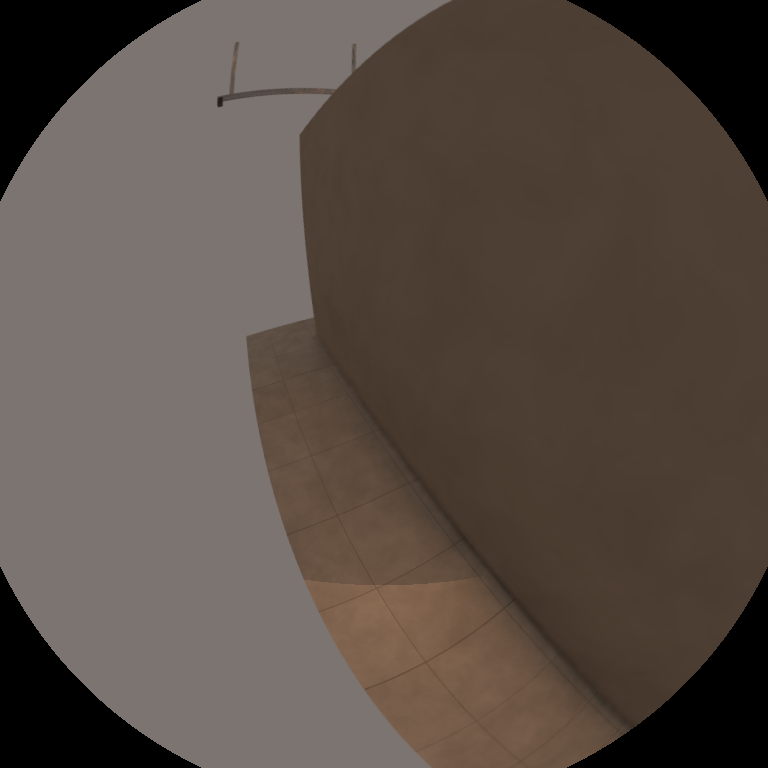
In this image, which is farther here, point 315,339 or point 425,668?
point 315,339

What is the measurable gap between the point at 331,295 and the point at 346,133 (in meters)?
1.202

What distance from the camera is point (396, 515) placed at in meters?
1.246

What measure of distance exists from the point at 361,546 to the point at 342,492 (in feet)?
1.121

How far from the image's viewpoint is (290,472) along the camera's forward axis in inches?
56.80

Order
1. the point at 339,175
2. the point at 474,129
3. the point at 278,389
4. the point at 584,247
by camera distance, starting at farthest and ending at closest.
the point at 278,389 → the point at 339,175 → the point at 474,129 → the point at 584,247

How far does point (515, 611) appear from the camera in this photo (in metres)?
0.763

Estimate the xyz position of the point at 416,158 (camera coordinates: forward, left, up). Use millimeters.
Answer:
(616, -108, 751)

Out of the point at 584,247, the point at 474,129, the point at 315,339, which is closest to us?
the point at 584,247

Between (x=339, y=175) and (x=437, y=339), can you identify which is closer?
(x=437, y=339)

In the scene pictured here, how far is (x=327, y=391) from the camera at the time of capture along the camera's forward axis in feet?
6.714

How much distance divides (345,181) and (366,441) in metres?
1.589

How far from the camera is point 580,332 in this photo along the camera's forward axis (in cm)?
41.9

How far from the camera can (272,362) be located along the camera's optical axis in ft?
7.843

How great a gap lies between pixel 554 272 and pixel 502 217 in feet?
0.619

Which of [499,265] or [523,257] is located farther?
[499,265]

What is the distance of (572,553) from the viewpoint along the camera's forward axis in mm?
518

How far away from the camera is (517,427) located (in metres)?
0.666

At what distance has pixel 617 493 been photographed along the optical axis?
0.385 meters

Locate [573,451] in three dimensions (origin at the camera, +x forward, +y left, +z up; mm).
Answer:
(500, -471, -168)

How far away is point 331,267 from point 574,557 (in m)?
2.057

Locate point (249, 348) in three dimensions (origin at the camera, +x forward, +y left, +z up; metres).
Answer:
(2.627, 1.532, 0.404)

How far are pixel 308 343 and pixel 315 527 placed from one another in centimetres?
196.7
